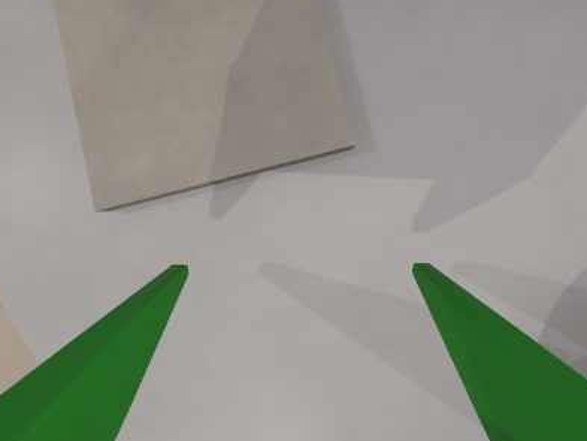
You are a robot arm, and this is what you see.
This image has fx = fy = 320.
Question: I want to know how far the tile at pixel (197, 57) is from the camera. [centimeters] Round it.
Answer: 13 centimeters.

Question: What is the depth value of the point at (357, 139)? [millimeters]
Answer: 130 millimeters.

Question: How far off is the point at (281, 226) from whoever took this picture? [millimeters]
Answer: 134 millimeters.

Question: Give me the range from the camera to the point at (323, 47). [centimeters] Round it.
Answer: 12 centimeters.

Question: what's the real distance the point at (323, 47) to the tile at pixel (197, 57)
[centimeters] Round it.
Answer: 5 centimeters.

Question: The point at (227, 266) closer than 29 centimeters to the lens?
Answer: Yep.

